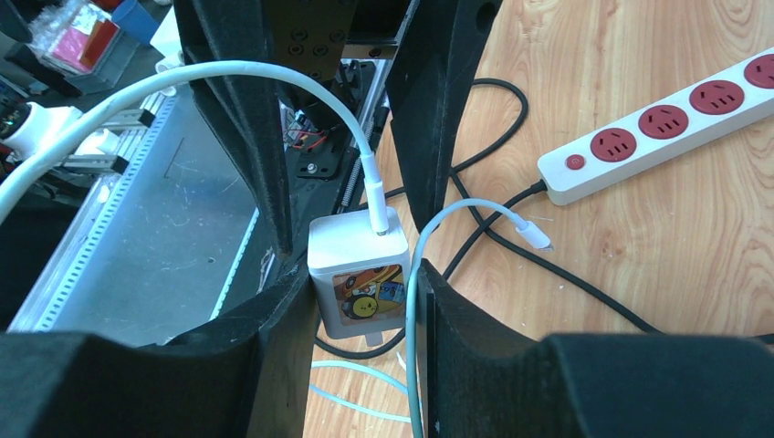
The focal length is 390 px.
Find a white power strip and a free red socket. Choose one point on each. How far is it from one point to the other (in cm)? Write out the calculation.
White power strip: at (726, 100), depth ≈ 33.3 cm
Free red socket: at (662, 119), depth ≈ 34.8 cm
Difference in the image plane ≈ 4.6 cm
Depth difference = 34.8 − 33.3 = 1.5 cm
Total distance = √(difference in the image plane² + depth difference²) = √(4.6² + 1.5²) = 4.8 cm
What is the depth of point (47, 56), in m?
2.535
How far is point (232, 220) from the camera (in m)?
0.559
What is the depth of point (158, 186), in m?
0.667
